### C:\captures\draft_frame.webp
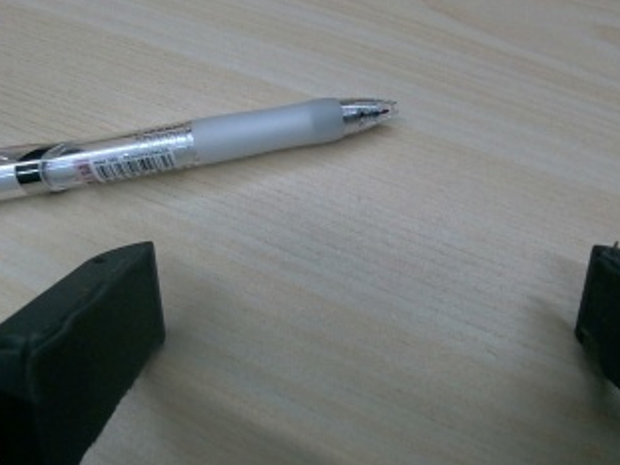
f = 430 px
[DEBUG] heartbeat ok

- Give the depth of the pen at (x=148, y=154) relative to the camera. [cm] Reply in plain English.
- About 11.4 cm from the camera.
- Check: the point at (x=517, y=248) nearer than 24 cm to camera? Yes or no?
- yes
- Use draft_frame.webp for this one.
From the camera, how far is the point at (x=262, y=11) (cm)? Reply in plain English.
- Close to 15.0 cm.
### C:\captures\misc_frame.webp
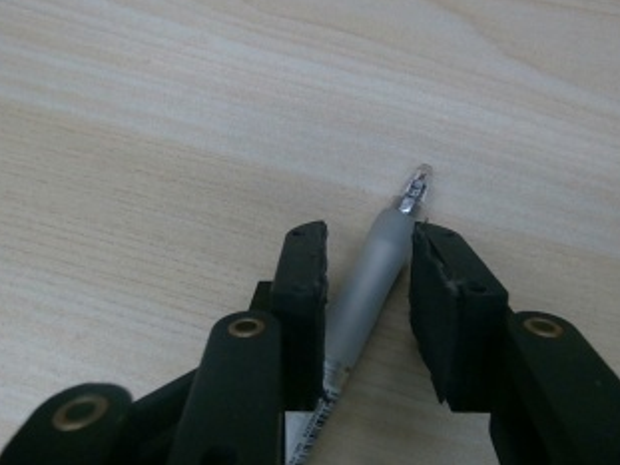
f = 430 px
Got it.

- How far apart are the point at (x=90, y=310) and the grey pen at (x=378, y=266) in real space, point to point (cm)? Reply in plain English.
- About 7.8 cm, straight-line.
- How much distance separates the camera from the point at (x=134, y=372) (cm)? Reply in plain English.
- It's roughly 11.4 cm from the lens.
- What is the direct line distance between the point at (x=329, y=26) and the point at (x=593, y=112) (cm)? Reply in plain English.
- 8.2 cm or so.
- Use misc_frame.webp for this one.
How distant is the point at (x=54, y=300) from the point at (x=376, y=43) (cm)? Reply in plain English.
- Just about 11.8 cm.
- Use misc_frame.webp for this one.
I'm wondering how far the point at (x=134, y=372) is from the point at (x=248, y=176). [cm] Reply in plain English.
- Somewhere around 6.0 cm.
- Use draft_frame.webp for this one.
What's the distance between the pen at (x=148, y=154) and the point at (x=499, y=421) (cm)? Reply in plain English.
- approx 10.5 cm
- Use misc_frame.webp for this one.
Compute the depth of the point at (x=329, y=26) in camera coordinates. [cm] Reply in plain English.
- The depth is 13.3 cm.
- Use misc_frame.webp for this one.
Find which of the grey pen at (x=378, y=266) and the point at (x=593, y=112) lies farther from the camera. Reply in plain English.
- That would be the point at (x=593, y=112).
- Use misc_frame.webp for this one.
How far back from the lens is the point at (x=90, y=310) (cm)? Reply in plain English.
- That's 11.9 cm.
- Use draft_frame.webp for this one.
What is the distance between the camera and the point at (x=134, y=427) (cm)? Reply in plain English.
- About 9.5 cm from the camera.
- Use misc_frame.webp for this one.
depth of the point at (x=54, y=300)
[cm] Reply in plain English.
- 12.0 cm, roughly.
